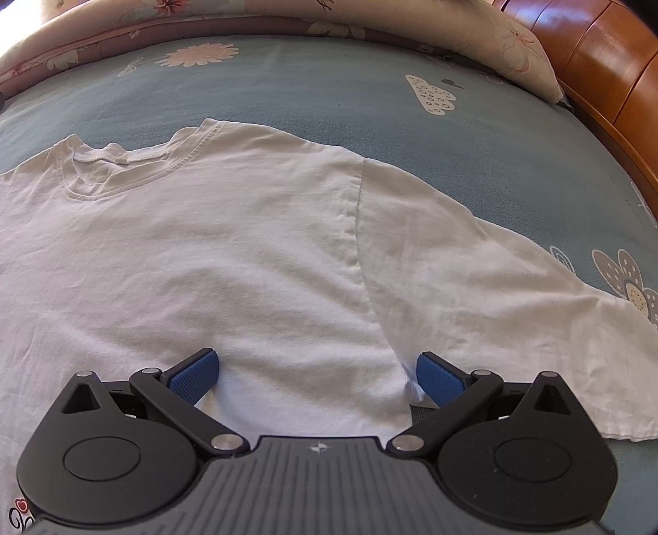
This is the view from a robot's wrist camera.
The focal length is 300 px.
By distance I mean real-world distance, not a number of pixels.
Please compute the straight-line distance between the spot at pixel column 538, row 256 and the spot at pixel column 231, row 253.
Around 22.3 cm.
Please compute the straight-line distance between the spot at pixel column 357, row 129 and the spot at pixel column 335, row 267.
Around 16.3 cm.
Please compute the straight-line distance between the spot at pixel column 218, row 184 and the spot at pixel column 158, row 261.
Around 7.3 cm.
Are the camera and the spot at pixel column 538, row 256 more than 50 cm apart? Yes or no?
No.
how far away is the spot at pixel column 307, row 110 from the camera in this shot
Around 27.6 cm.
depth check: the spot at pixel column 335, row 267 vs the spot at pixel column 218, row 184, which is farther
The spot at pixel column 218, row 184.
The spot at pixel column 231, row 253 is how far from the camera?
Around 17.4 cm.
